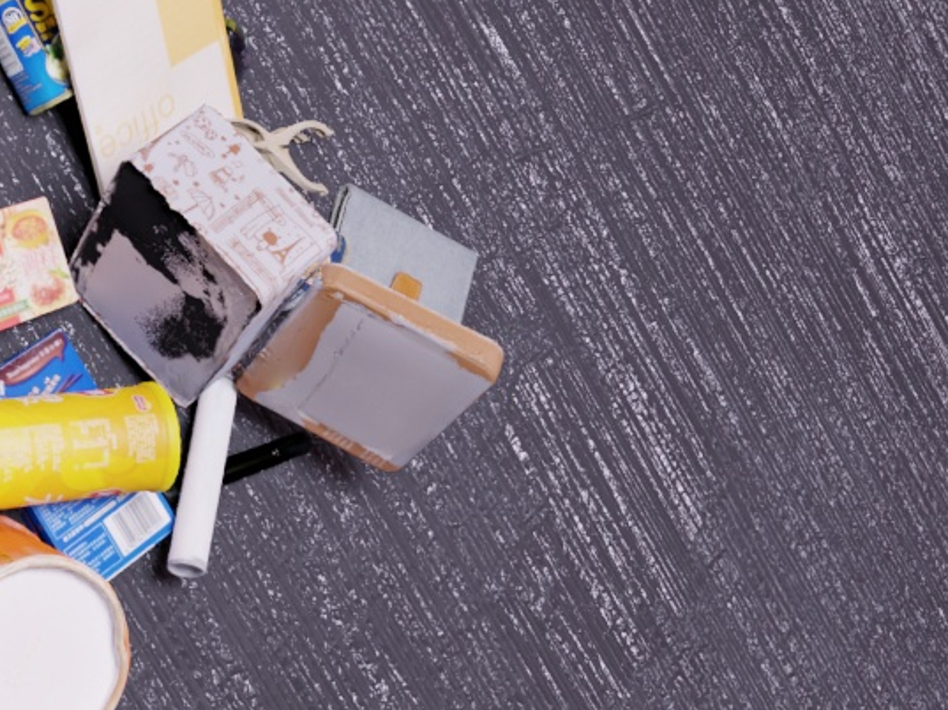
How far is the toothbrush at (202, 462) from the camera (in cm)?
112.1
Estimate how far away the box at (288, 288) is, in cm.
105.6
